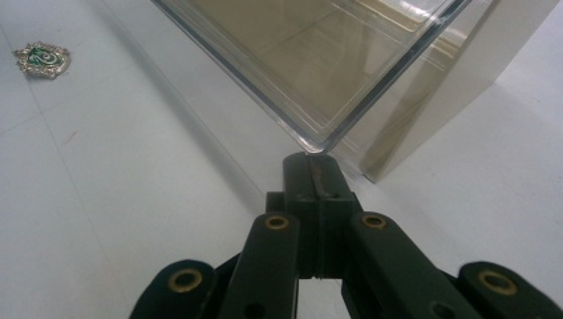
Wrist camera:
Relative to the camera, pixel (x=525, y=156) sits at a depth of 17.5cm.
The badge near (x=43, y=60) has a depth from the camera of 23.8cm.
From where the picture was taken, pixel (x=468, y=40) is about 10.5cm away.
